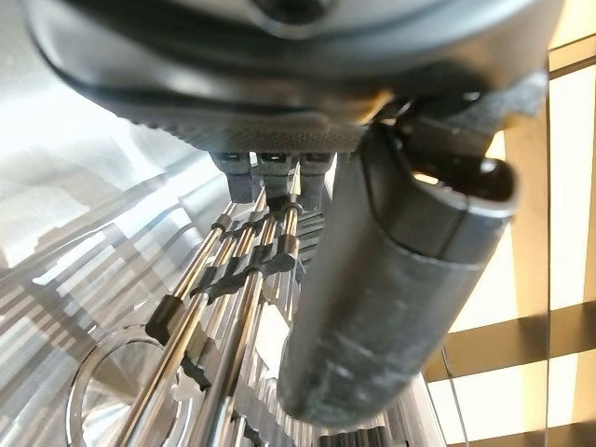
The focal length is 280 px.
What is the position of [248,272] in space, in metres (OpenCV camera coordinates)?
(-0.034, 0.020, 0.154)

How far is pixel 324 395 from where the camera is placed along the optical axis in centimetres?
7.3

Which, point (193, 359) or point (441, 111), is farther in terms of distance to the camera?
point (193, 359)

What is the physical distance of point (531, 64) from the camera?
0.156 ft

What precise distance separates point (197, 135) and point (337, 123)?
3.6 cm

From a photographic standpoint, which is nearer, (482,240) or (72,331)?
(482,240)

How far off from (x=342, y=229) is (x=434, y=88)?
3.1 centimetres

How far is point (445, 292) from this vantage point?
54 millimetres

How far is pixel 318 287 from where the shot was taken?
67 millimetres

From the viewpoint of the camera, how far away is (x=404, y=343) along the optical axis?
0.201 feet

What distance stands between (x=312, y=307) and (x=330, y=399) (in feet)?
0.084

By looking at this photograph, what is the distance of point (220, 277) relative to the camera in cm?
16.2

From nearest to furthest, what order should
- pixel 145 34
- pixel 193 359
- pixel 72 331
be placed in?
pixel 145 34
pixel 193 359
pixel 72 331

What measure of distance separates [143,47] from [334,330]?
6.4 cm

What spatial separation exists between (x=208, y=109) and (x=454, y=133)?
0.161 ft

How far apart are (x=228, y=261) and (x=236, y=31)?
0.136 m

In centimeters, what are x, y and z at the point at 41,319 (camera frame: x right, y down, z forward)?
(-19.9, 6.3, 21.0)

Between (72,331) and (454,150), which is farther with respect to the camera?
(72,331)

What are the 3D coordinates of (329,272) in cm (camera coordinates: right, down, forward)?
(0.4, 0.8, 6.4)

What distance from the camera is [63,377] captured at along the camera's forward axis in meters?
0.215

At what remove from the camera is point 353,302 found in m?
0.060

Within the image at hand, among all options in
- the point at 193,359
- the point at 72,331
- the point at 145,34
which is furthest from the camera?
the point at 72,331

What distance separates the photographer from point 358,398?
0.235ft
